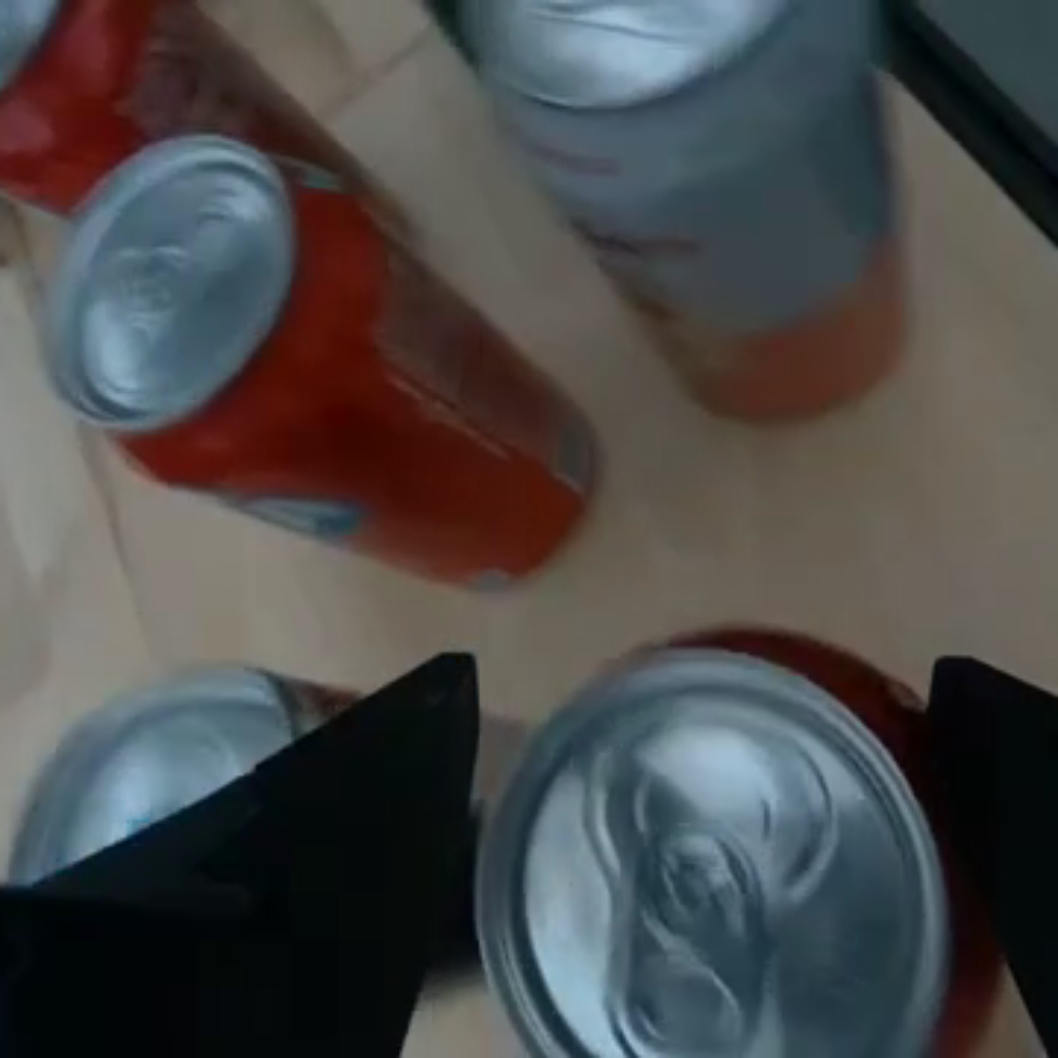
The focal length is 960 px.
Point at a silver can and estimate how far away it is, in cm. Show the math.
Location: (715, 891)
Edge pixels: (483, 853), (936, 853)
Size in the image = 936 - 483 = 453 px
True size ≈ 5.3 cm
Distance = focal length · true size / size in the image = 960 · 5.3 / 453 = 11.2 cm
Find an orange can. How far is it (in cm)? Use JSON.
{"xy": [283, 365], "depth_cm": 15.5}
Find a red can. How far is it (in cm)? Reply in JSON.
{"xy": [48, 83], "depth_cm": 19.3}
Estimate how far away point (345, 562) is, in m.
0.34
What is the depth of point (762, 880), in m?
0.10
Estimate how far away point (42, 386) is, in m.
0.42
